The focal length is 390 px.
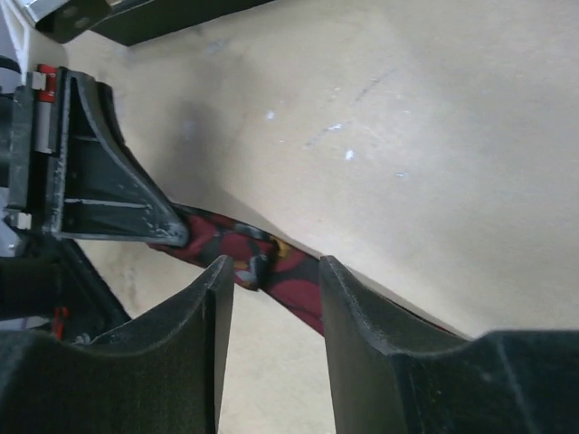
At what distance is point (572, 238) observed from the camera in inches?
7.30

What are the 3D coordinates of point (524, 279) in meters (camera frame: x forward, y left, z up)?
(0.195, -0.116, -0.031)

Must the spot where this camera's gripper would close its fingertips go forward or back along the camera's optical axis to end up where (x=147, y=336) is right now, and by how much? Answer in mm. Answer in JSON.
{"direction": "back", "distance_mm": 76}

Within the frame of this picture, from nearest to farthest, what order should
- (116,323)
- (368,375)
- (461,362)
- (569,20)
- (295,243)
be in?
(461,362) < (368,375) < (569,20) < (295,243) < (116,323)

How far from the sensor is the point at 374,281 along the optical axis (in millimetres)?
236

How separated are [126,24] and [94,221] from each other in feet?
0.629

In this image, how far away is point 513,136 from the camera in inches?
7.93

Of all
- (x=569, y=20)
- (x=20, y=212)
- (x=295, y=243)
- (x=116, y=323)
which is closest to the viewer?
(x=569, y=20)

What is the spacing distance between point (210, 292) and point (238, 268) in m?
0.159

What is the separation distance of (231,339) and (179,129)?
0.591ft

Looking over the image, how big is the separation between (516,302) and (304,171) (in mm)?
145

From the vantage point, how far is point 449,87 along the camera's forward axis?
0.219m

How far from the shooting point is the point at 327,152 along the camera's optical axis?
259mm

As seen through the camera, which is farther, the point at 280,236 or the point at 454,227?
the point at 280,236

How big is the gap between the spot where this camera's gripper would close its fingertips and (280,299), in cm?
11.9

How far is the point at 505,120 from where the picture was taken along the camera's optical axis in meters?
0.204

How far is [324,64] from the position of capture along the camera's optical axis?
26.3cm

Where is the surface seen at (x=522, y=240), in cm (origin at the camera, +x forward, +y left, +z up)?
(19.7, -11.6, -1.2)

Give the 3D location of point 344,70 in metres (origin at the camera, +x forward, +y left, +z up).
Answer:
(0.255, -0.035, 0.095)

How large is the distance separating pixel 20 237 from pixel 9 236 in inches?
1.74

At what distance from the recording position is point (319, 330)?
0.253 metres

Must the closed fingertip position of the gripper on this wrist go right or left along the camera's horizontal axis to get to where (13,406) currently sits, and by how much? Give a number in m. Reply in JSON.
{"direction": "left", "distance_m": 0.017}

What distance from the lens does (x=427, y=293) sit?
219 mm

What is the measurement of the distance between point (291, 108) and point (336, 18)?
0.065 meters

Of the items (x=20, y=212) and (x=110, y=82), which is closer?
(x=20, y=212)

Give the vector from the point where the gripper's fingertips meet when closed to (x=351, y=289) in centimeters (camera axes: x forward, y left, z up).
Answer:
(-4.2, -2.2, -0.2)
